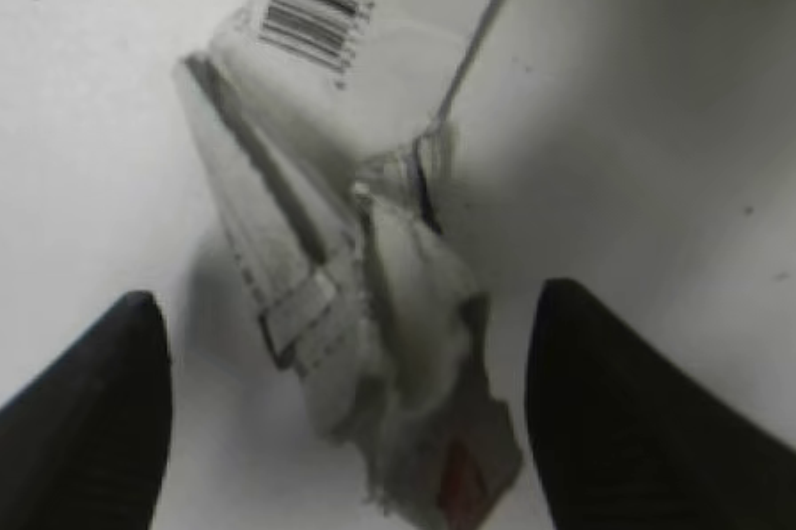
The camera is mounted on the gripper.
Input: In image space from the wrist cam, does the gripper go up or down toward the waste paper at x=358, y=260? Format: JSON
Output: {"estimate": "up"}
